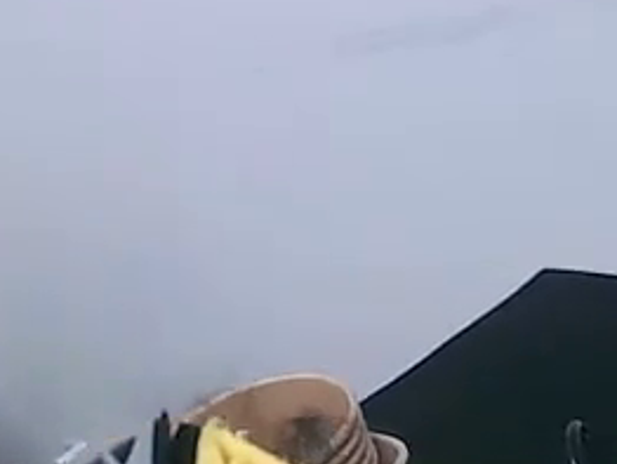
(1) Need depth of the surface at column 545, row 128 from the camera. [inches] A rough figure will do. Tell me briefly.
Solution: The camera is 34 inches from the surface at column 545, row 128.
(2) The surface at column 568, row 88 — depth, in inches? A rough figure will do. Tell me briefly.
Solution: Approximately 33 inches.
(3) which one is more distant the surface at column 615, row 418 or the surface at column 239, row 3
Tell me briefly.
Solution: The surface at column 239, row 3, by depth.
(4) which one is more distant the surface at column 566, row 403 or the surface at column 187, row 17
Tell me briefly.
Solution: Looks like the surface at column 187, row 17.
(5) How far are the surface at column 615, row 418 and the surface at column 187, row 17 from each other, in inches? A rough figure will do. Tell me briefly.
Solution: Estimated: 23 inches.
